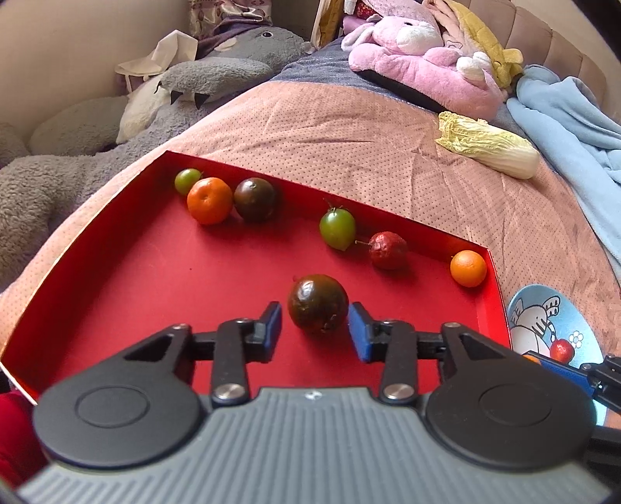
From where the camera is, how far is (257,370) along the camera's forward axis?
0.17 metres

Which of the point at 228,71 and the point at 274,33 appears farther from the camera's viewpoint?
the point at 274,33

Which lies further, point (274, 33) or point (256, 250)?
point (274, 33)

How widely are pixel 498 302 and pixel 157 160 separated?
33.4cm

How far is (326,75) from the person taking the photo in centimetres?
58.2

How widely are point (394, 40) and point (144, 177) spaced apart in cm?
59.5

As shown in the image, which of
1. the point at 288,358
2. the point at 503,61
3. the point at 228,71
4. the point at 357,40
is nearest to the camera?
the point at 288,358

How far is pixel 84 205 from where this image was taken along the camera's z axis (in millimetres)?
232

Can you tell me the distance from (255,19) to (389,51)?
0.90 meters

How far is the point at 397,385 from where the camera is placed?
0.204 feet

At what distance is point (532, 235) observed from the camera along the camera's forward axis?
0.33 meters

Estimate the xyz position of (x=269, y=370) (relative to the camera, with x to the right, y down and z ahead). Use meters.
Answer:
(-0.030, 0.084, 0.170)

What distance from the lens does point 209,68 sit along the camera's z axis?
0.67 metres

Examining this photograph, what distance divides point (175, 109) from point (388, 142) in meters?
0.59

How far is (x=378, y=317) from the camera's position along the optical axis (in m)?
0.21

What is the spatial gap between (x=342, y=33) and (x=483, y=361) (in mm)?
1322

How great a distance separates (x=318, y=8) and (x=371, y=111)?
117.5cm

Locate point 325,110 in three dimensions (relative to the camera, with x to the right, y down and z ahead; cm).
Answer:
(1.5, -19.4, 40.7)

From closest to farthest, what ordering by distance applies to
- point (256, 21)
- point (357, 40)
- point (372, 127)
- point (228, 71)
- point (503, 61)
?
point (372, 127)
point (357, 40)
point (228, 71)
point (503, 61)
point (256, 21)

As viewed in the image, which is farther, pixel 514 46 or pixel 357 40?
pixel 514 46

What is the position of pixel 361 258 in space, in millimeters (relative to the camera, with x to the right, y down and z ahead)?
(39, 16, 248)

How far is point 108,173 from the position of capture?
1.805 feet

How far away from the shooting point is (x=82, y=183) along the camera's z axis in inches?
19.78
